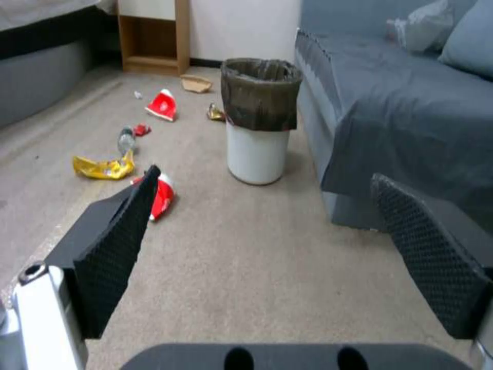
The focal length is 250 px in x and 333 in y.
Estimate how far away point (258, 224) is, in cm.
68.3
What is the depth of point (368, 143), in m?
0.555
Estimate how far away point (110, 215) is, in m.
0.090
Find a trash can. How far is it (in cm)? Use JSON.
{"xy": [259, 89], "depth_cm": 68.0}
